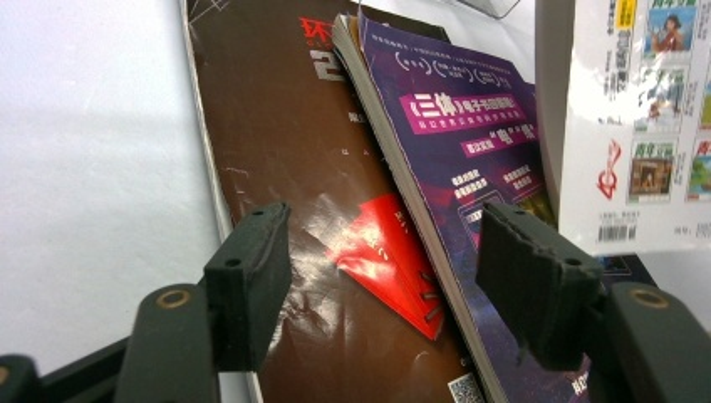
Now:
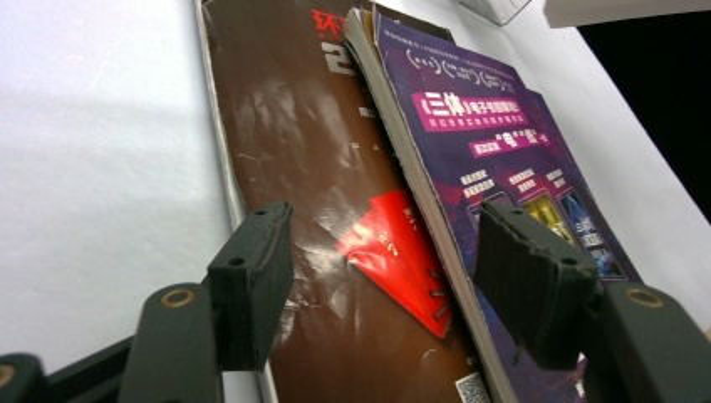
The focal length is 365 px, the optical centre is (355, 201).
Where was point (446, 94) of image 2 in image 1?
[437, 95]
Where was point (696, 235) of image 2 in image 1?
out of view
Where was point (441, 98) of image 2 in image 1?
[432, 99]
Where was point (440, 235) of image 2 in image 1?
[429, 238]
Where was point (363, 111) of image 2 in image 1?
[352, 116]
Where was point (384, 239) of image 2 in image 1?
[374, 243]
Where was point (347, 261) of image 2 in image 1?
[337, 267]
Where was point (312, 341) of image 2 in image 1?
[301, 348]
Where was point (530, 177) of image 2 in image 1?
[526, 173]
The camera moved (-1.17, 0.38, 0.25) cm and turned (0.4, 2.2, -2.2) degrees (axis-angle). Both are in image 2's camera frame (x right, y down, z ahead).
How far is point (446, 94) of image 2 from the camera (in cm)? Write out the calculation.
Same point in image 1: (437, 95)
Lens distortion: small
With the camera's turn undone = (437, 95) rotated by (-0.4, -2.2, 2.2) degrees = (426, 102)
Parallax in x = 426 − 446 = -20 px
Pixels from centre = 426 − 355 = 71 px
Depth = (focal length × move right − pixels from centre × move ahead) ÷ parallax = (365 × (-1.17) − 71 × 0.25) ÷ (-20) = (-427.05 − 17.75) ÷ (-20) = -444.8 ÷ (-20) = 22.2 cm
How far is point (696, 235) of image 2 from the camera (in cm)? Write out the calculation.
Same point in image 1: out of view, so can't triangulate
Estimated depth ≈ 42.3 cm
